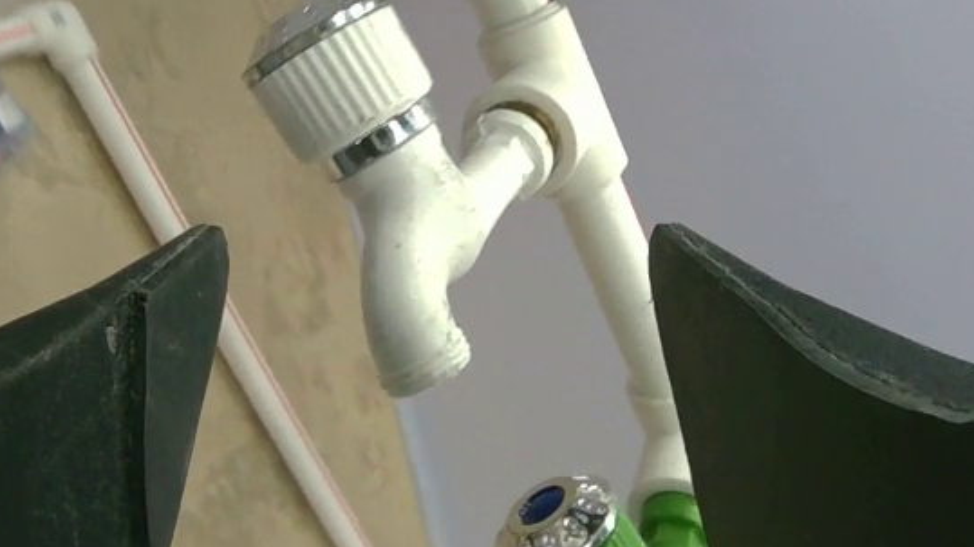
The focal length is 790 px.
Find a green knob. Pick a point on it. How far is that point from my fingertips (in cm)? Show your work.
Where the fingertips would meet: at (438, 238), depth: about 15.0 cm
Green knob: at (568, 537), depth: about 21.2 cm
Ahead = object depth - fingertip depth = 21.2 - 15.0 = 6.2 cm
Right of the fingertips: about 3.5 cm
Down from the fingertips: about 8.8 cm
Total distance = sqrt(ahead^2 + right^2 + down^2) = sqrt(6.2^2 + 3.5^2 + 8.8^2) = 11.3 cm
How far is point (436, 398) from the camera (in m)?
0.825
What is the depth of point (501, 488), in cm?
79.0
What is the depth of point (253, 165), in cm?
73.7
